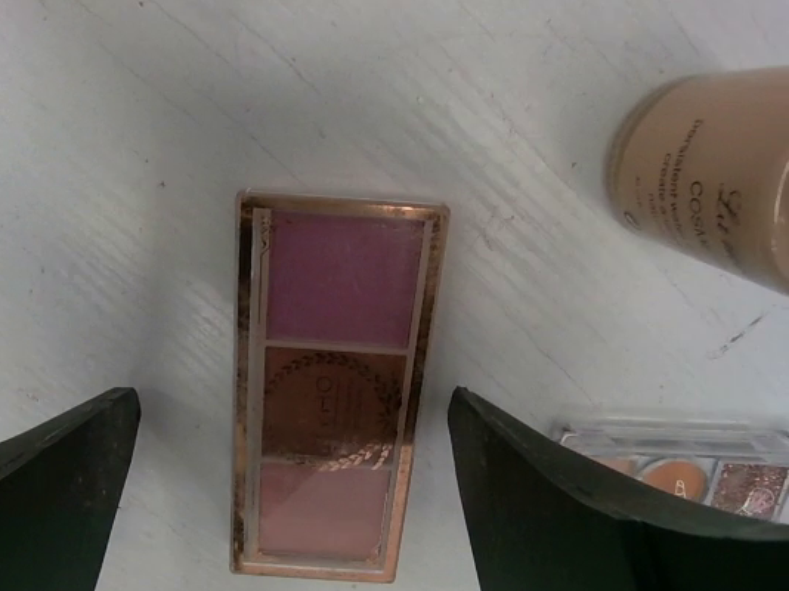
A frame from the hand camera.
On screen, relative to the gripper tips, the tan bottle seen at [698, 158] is higher.
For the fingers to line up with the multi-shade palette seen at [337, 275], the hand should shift 1.1 cm right.
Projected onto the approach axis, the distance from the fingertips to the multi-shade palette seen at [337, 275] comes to 1.4 cm.
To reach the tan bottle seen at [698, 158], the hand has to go right.
